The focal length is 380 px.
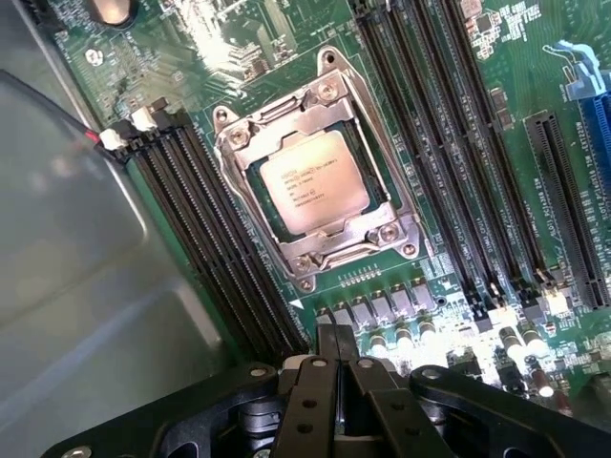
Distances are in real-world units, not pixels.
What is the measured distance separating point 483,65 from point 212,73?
119 millimetres

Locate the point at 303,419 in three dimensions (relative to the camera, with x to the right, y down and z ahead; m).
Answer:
(0.000, 0.040, 0.079)

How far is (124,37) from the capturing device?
0.179m

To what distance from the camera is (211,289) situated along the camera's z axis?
0.211 m

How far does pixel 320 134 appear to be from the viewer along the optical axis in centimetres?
16.8

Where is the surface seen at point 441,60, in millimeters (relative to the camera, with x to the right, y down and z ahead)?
(56, -71, 153)

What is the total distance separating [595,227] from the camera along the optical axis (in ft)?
0.540

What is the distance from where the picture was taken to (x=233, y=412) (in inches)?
3.82

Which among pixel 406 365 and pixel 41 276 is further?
pixel 406 365

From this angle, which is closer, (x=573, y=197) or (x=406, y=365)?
(x=573, y=197)

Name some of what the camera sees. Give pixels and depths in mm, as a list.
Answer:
- cpu (313, 182): 175 mm

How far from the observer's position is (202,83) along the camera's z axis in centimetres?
17.8

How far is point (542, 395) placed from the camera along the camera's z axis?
186 mm

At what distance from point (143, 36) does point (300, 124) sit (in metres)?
0.087

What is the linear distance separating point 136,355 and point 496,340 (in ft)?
0.580

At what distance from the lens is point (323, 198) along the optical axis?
0.176 meters

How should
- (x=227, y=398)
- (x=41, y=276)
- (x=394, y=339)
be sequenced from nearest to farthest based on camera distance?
(x=227, y=398) → (x=41, y=276) → (x=394, y=339)

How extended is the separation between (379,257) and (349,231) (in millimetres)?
22
